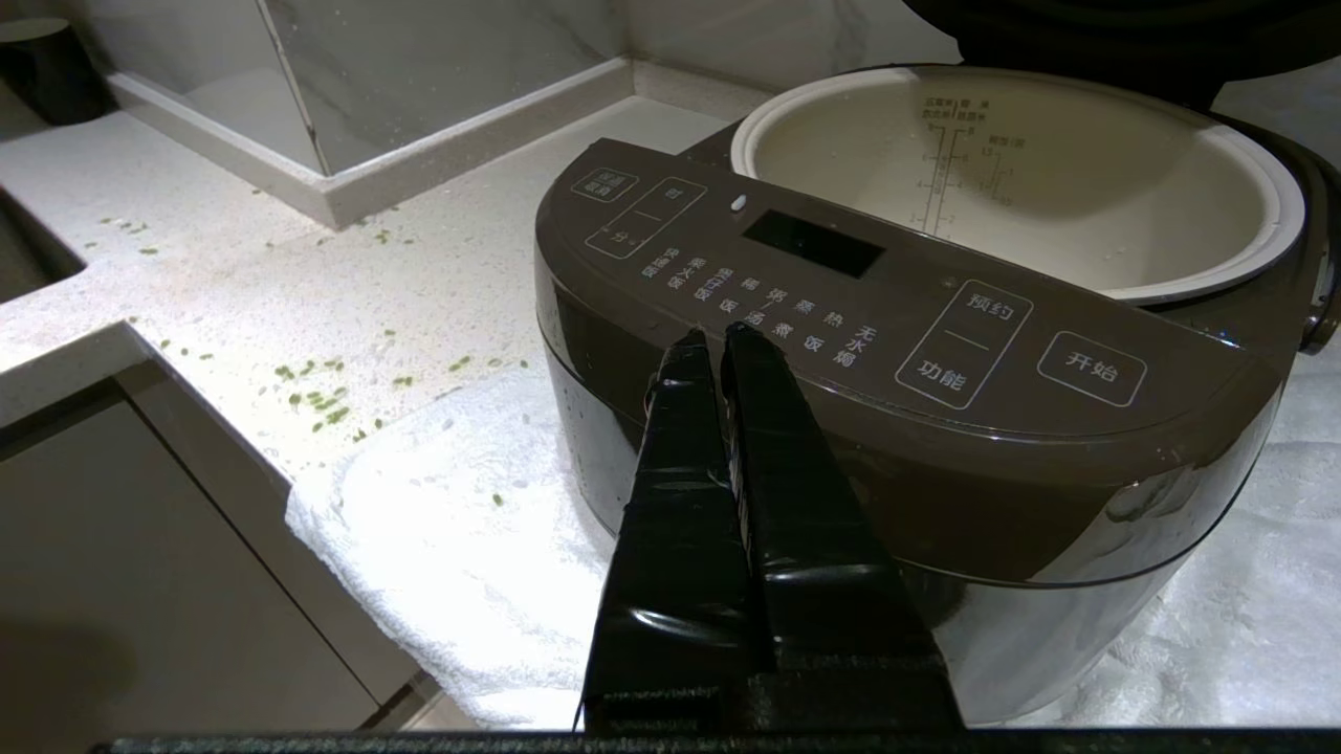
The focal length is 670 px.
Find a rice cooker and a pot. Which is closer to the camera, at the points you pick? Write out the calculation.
Rice cooker: pixel (901, 346), depth ≈ 17.4 cm
Pot: pixel (1048, 157), depth ≈ 38.5 cm
Depths: 17.4 < 38.5
Answer: rice cooker
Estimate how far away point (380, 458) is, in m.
0.40
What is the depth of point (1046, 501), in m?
0.15
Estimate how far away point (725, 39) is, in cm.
72.7
